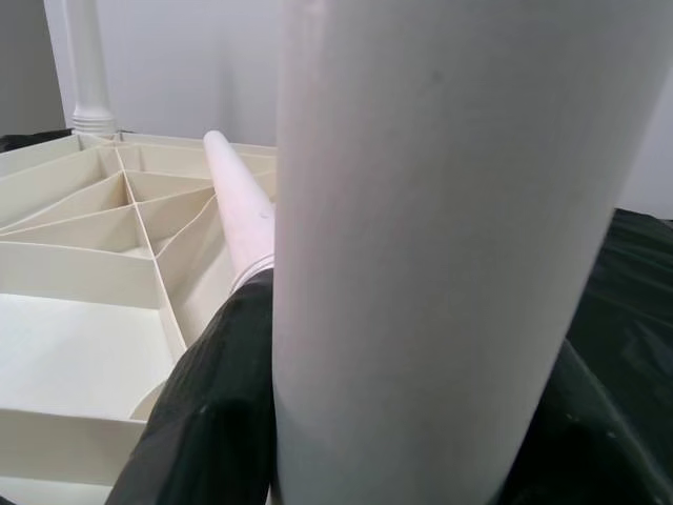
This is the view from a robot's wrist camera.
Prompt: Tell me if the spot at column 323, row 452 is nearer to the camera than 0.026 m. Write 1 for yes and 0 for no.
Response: 0

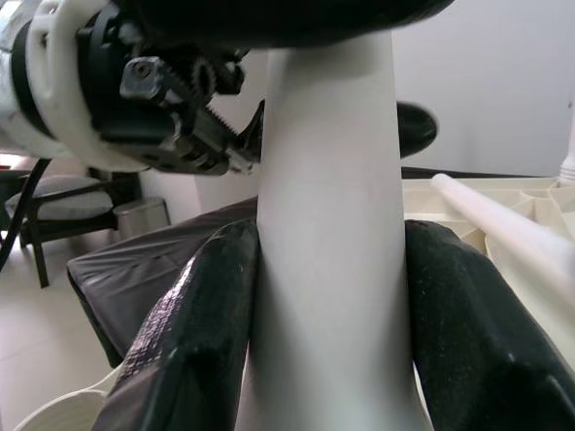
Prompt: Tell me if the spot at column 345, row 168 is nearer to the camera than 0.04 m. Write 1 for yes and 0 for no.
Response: 0

